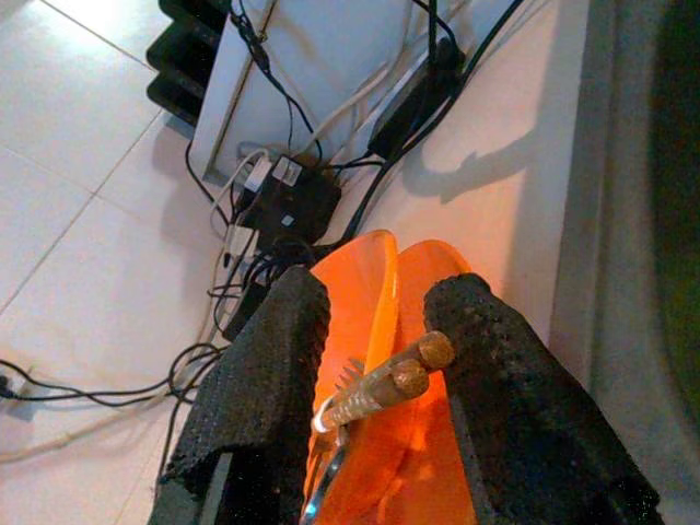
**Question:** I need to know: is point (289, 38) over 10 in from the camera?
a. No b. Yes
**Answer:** b

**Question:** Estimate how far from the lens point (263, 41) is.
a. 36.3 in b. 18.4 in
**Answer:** b

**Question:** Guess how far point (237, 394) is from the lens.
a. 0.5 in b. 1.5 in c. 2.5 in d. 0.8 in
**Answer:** c

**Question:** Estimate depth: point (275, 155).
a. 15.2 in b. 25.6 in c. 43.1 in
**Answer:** b

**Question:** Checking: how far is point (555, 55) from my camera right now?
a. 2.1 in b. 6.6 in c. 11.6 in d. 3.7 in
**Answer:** c

